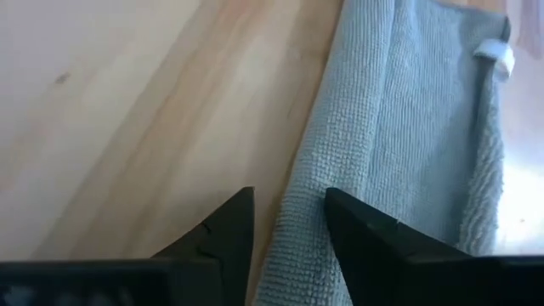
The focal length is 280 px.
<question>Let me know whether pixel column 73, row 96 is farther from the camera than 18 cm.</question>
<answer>nope</answer>
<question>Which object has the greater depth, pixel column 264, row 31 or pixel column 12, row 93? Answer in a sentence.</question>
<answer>Of the pair pixel column 264, row 31 and pixel column 12, row 93, the one farther out is pixel column 264, row 31.</answer>
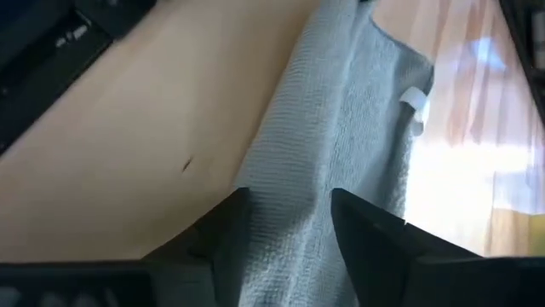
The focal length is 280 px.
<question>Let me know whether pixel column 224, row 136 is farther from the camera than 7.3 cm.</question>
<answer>yep</answer>
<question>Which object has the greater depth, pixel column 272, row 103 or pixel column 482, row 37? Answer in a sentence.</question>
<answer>Of the pair pixel column 272, row 103 and pixel column 482, row 37, the one farther out is pixel column 482, row 37.</answer>
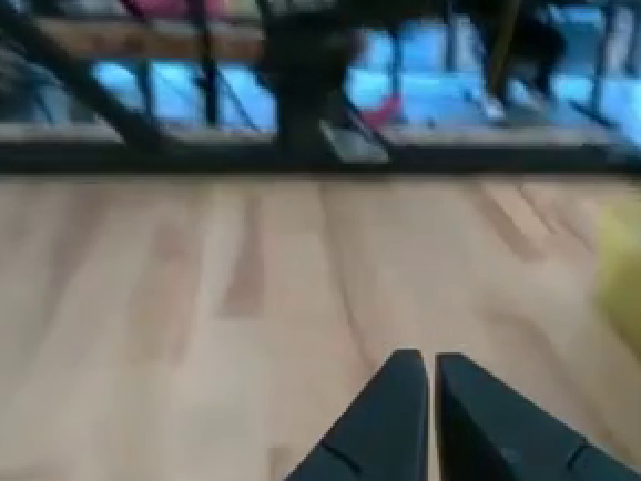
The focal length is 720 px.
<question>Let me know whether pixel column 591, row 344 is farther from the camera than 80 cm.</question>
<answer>nope</answer>
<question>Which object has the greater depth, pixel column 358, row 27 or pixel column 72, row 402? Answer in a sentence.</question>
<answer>Of the pair pixel column 358, row 27 and pixel column 72, row 402, the one farther out is pixel column 358, row 27.</answer>
